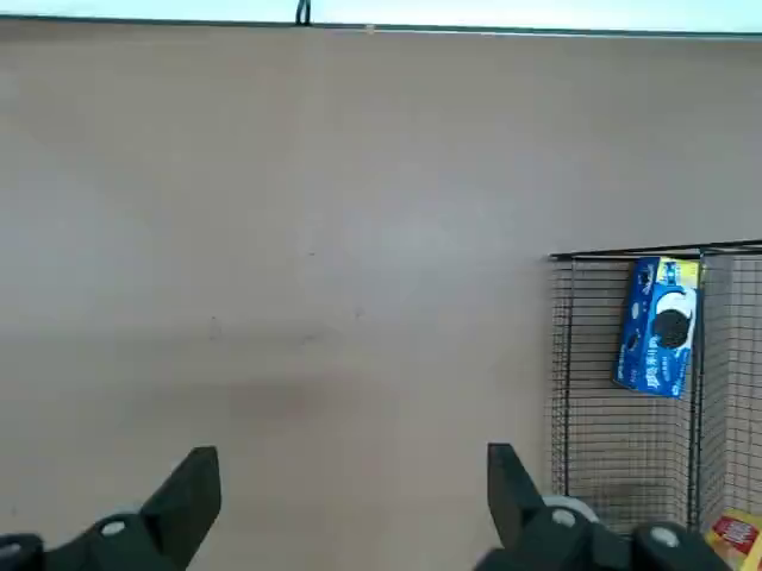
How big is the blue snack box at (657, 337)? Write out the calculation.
Real size ≈ 17.3 cm
Edges: (648, 393), (670, 258)
Apparent size = √((670 − 648)² + (393 − 258)²) = 137 px
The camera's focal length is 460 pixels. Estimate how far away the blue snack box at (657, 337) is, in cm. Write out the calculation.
Depth = focal length × real size ÷ apparent size = 460 × 17.3 ÷ 137 = 58.1 cm
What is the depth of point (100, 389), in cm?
60.3
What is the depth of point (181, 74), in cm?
59.9
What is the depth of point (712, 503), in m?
0.649
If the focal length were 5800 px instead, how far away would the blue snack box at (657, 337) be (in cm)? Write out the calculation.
Depth = focal length × real size ÷ apparent size = 5800 × 17.3 ÷ 137 = 732.4 cm
